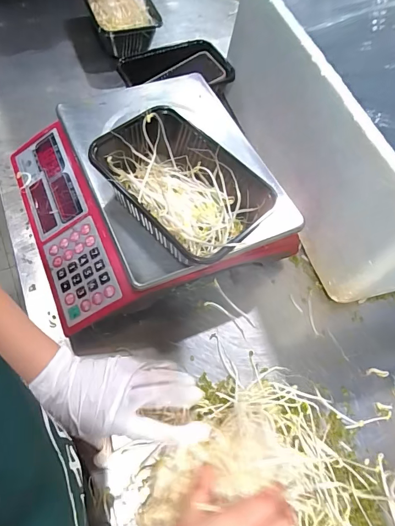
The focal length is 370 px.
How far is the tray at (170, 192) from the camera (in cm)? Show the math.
Opposite edges: (118, 126), (244, 236)
Physical span ~ 18.1 cm
Span in pixels = sqrt((244 - 118)**2 + (236 - 126)**2) = 167 px
Distance = focal length * physical span / span in pixels = 370 * 18.1 / 167 = 40.1 cm
